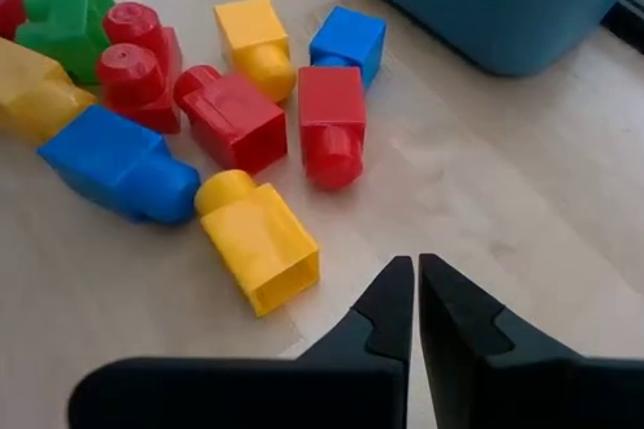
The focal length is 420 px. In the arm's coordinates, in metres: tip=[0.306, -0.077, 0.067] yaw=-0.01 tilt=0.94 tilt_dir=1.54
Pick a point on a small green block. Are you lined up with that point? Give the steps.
Small green block: at (68, 5)
Going straight down, the gripper lands at: (392, 345)
Error right in the picture ~ -0.169 m
Error up in the picture ~ 0.156 m
Picture right, in the arm's axes = (cos(yaw), sin(yaw)) = (cos(-0.01), sin(-0.01)) = (1.000, -0.010)
Picture up, in the arm's axes = (-sin(yaw), cos(yaw)) = (0.010, 1.000)
Move = error right * picture right + error up * picture up = -0.169 * (1.000, -0.010) + 0.156 * (0.010, 1.000) = (-0.167, 0.158) m
Target = tip + move = (0.306, -0.077) + (-0.167, 0.158) = (0.139, 0.081) m
Distance to move = sqrt((-0.167)**2 + 0.158**2) = 0.230 m
Lined up (within 0.02 m)? 0.230 >= 0.02, so no
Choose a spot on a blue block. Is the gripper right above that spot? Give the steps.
Blue block: at (108, 155)
Going straight down, the gripper lands at: (392, 345)
Error right in the picture ~ -0.119 m
Error up in the picture ~ 0.064 m
Picture right, in the arm's axes = (cos(yaw), sin(yaw)) = (cos(-0.01), sin(-0.01)) = (1.000, -0.010)
Picture up, in the arm's axes = (-sin(yaw), cos(yaw)) = (0.010, 1.000)
Move = error right * picture right + error up * picture up = -0.119 * (1.000, -0.010) + 0.064 * (0.010, 1.000) = (-0.118, 0.065) m
Target = tip + move = (0.306, -0.077) + (-0.118, 0.065) = (0.188, -0.012) m
Distance to move = sqrt((-0.118)**2 + 0.065**2) = 0.135 m
Lined up (within 0.02 m)? 0.135 >= 0.02, so no
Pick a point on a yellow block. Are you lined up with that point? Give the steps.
Yellow block: at (268, 247)
Going straight down, the gripper lands at: (392, 345)
Error right in the picture ~ -0.048 m
Error up in the picture ~ 0.027 m
Picture right, in the arm's axes = (cos(yaw), sin(yaw)) = (cos(-0.01), sin(-0.01)) = (1.000, -0.010)
Picture up, in the arm's axes = (-sin(yaw), cos(yaw)) = (0.010, 1.000)
Move = error right * picture right + error up * picture up = -0.048 * (1.000, -0.010) + 0.027 * (0.010, 1.000) = (-0.048, 0.027) m
Target = tip + move = (0.306, -0.077) + (-0.048, 0.027) = (0.258, -0.050) m
Distance to move = sqrt((-0.048)**2 + 0.027**2) = 0.055 m
Lined up (within 0.02 m)? 0.055 >= 0.02, so no
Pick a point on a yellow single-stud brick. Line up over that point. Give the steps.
Yellow single-stud brick: at (254, 37)
Going straight down, the gripper lands at: (392, 345)
Error right in the picture ~ -0.072 m
Error up in the picture ~ 0.146 m
Picture right, in the arm's axes = (cos(yaw), sin(yaw)) = (cos(-0.01), sin(-0.01)) = (1.000, -0.010)
Picture up, in the arm's axes = (-sin(yaw), cos(yaw)) = (0.010, 1.000)
Move = error right * picture right + error up * picture up = -0.072 * (1.000, -0.010) + 0.146 * (0.010, 1.000) = (-0.071, 0.147) m
Target = tip + move = (0.306, -0.077) + (-0.071, 0.147) = (0.235, 0.070) m
Distance to move = sqrt((-0.071)**2 + 0.147**2) = 0.163 m
Lined up before moving (within 0.02 m)? 0.163 >= 0.02, so no
